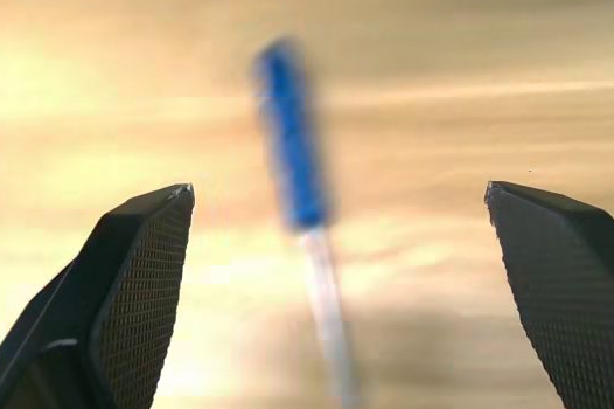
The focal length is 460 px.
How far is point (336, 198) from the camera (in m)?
0.190
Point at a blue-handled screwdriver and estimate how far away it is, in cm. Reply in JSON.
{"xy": [285, 89], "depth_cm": 21.6}
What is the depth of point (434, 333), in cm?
16.2
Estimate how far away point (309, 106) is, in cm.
21.0
